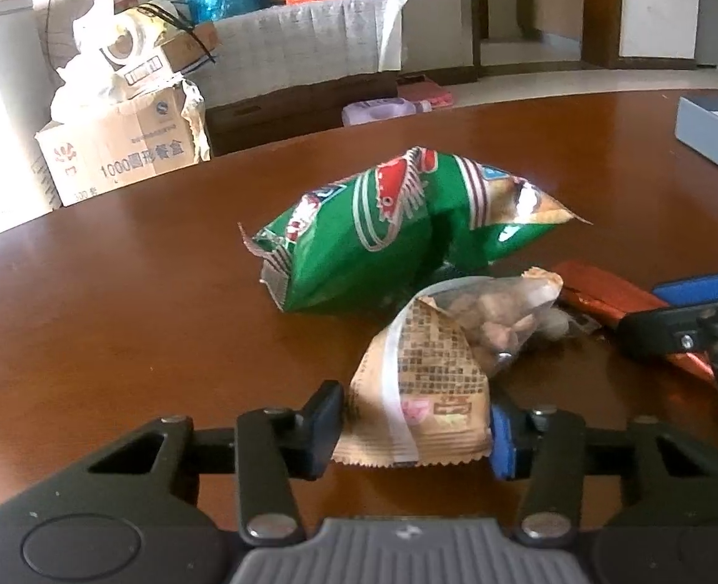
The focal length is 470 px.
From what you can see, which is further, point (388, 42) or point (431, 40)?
point (431, 40)

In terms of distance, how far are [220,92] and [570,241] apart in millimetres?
1554

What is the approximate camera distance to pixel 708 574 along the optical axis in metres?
0.04

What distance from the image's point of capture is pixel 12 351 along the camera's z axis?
230mm

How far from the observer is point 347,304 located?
0.17 metres

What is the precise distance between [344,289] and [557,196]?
0.594ft

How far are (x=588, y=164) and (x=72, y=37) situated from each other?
6.894 ft

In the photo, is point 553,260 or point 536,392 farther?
point 553,260

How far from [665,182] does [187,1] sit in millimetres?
1697

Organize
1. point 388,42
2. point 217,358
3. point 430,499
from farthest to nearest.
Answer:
point 388,42
point 217,358
point 430,499

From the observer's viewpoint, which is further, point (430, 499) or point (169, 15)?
point (169, 15)

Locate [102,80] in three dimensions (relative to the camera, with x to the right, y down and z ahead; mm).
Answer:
(-759, -594, 1096)

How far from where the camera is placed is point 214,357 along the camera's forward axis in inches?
8.15

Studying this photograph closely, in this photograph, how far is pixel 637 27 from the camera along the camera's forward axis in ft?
6.92

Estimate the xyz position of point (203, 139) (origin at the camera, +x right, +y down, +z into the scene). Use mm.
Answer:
(-432, -409, 1173)

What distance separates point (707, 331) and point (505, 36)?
376.8cm

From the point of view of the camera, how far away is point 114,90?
3.651 ft

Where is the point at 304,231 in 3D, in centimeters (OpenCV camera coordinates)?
(-2.1, -2.3, 17.7)

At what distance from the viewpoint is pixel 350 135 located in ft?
1.28

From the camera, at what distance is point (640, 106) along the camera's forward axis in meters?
0.40

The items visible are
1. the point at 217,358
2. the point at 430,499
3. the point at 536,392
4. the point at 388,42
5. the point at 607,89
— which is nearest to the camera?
the point at 430,499

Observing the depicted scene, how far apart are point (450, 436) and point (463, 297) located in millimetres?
47

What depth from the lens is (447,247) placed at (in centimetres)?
18.0
